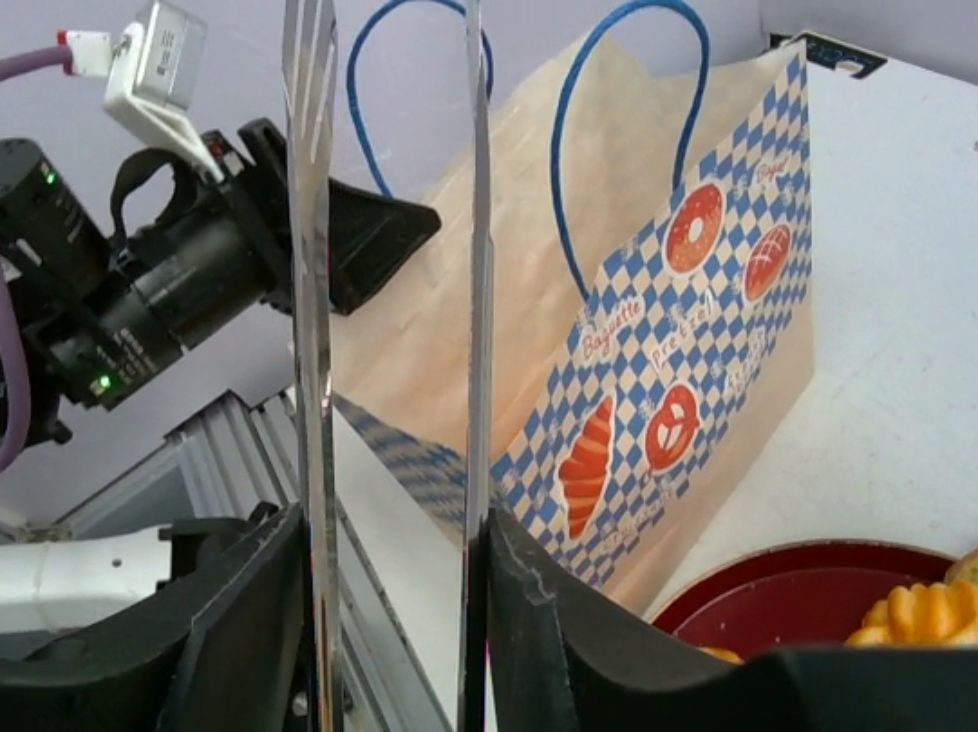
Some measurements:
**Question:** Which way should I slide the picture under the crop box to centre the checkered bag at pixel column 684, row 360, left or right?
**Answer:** Left.

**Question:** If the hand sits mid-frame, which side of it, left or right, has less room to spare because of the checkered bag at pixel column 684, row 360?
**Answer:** Right.

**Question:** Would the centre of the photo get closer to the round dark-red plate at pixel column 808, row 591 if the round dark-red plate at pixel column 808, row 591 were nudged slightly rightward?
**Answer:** No.

